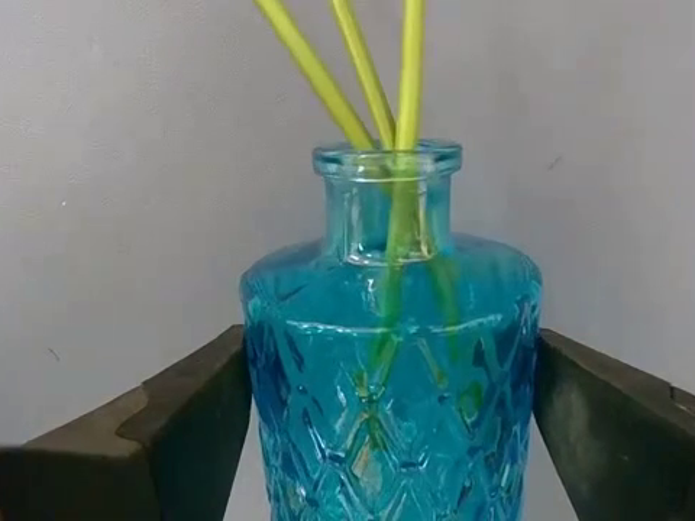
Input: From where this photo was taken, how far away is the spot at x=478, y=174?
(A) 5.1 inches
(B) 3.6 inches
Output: A
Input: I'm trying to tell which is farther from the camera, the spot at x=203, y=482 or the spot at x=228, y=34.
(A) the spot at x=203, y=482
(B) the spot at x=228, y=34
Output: B
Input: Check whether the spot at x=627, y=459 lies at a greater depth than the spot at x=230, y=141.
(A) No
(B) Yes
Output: A
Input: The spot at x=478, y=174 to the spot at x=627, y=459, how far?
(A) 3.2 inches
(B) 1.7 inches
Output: A
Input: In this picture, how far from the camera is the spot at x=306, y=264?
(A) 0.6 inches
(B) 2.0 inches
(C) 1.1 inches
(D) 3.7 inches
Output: D
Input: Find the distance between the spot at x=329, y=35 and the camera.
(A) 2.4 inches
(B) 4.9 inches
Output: B
